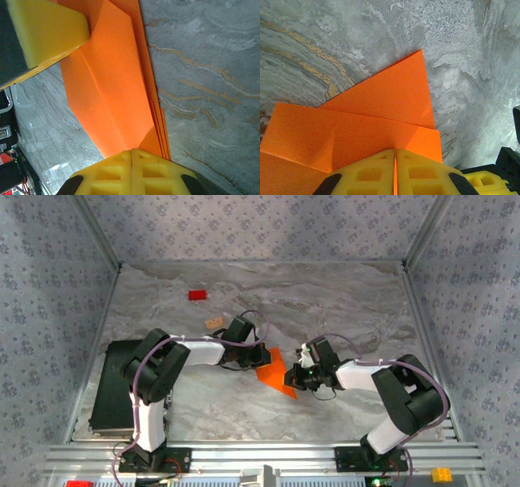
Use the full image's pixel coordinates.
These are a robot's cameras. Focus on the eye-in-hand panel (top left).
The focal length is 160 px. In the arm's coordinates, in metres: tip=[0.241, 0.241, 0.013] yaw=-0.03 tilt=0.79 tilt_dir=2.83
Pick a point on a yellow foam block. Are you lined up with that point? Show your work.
Yellow foam block: pixel (45, 28)
Where the gripper would land, going straight down: (135, 155)
Offset right in the picture ≈ -0.031 m
Offset up in the picture ≈ 0.072 m
Picture right, in the arm's axes = (cos(yaw), sin(yaw)) = (cos(-0.03), sin(-0.03)) = (1.000, -0.030)
Picture up, in the arm's axes = (-sin(yaw), cos(yaw)) = (0.030, 1.000)
Move = offset right × picture right + offset up × picture up = -0.031 × (1.000, -0.030) + 0.072 × (0.030, 1.000) = (-0.029, 0.073) m
Target = tip + move = (0.241, 0.241) + (-0.029, 0.073) = (0.212, 0.314) m
Length of the move = √((-0.029)² + 0.073²) = 0.079 m
Lined up (within 0.02 m)? 0.079 ≥ 0.02, so no
